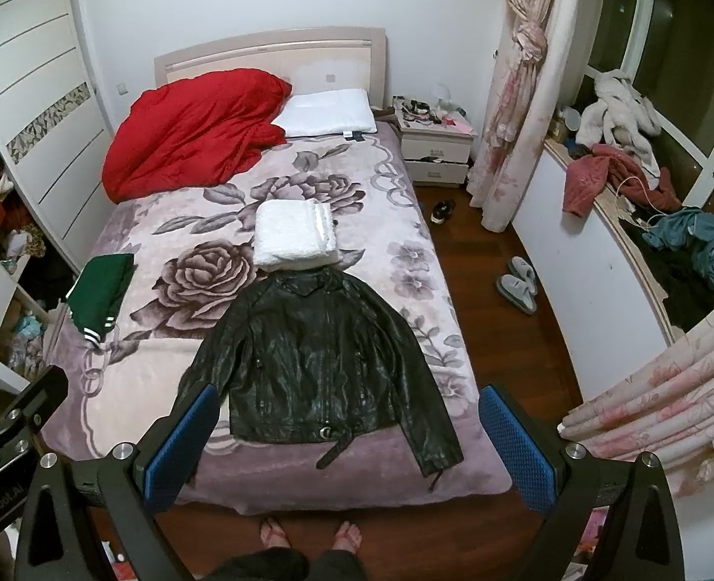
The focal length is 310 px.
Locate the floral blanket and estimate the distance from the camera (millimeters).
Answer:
(150, 385), 750 millimeters

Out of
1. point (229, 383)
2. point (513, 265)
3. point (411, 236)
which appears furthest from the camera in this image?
point (513, 265)

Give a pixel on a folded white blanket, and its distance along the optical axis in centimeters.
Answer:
(294, 234), 99.5 centimeters

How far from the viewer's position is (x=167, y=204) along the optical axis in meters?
1.251

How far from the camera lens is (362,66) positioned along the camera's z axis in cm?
162.1

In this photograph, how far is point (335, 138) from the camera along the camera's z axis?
159.1 centimetres

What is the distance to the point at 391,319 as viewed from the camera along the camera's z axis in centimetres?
89.1

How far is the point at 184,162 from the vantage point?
1.302 m

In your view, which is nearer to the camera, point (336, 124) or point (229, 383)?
point (229, 383)

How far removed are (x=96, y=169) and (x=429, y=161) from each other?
8.015 feet

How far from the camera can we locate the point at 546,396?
129.4 centimetres

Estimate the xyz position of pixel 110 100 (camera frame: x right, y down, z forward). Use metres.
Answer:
(-1.930, -1.544, 1.524)

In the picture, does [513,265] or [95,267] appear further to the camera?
[513,265]

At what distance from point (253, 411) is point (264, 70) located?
6.372ft

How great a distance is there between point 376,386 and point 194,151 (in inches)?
54.97

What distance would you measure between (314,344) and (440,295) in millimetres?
453

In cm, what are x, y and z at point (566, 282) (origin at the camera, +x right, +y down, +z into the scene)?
(109.4, -5.0, 135.2)

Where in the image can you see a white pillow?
[329,111]

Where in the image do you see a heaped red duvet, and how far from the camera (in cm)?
[191, 129], 127.9 cm

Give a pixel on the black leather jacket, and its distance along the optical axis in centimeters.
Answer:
(316, 361), 81.8 centimeters

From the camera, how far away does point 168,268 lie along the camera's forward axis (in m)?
1.018

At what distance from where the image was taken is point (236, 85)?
4.321 feet
